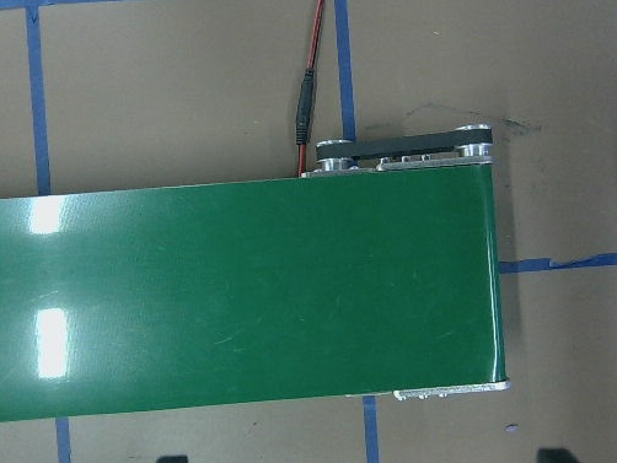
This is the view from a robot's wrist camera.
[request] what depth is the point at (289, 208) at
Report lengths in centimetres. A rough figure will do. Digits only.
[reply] 39
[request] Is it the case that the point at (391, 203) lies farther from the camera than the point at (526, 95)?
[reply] No
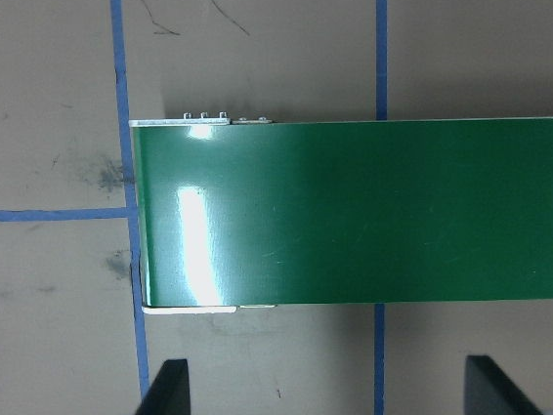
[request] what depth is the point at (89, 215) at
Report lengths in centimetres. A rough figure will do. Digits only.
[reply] 45
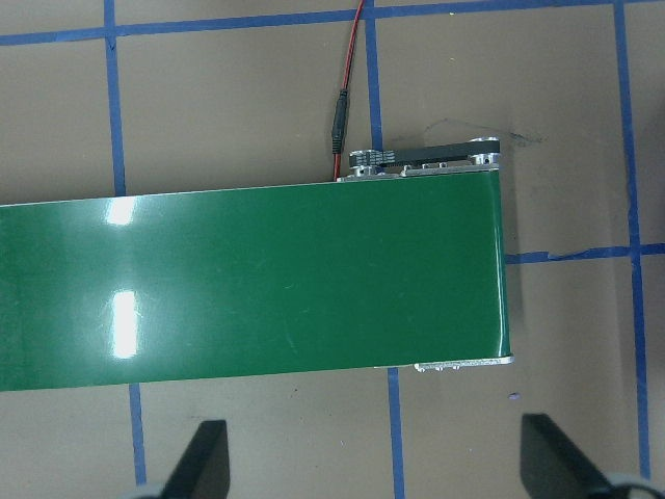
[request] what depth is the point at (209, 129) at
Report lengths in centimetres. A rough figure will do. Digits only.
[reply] 45
